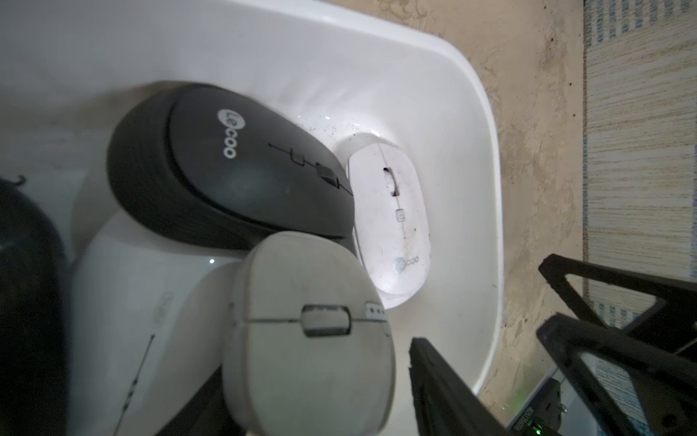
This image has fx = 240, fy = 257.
Could you estimate how far the boxed black mouse seen at (226, 166) is from the camera? No need to be exact. Tell me briefly.

That's 8 cm.

Between the flat white mouse seen at (392, 219) and the surface at (166, 299), which is further from where the shot was taken? Use a full sentence.

The more distant is the flat white mouse seen at (392, 219).

For this image, determine the depth of the surface at (198, 121). No need to be exact. Tell me briefly.

The surface at (198, 121) sits about 8 cm away.

am i right that the surface at (532, 145) is further from camera than the surface at (459, 241)
Write 1 for yes and 0 for no.

1

Find the real distance, not the image one, between the flat white mouse seen at (392, 219) and the boxed black mouse seen at (226, 166). No need to be exact. Tell me briefly.

The distance is about 9 cm.

Taking the surface at (473, 41) as the closer one, how much farther is the surface at (613, 265)? No need to be exact. Tell me briefly.

Around 21 cm, I think.

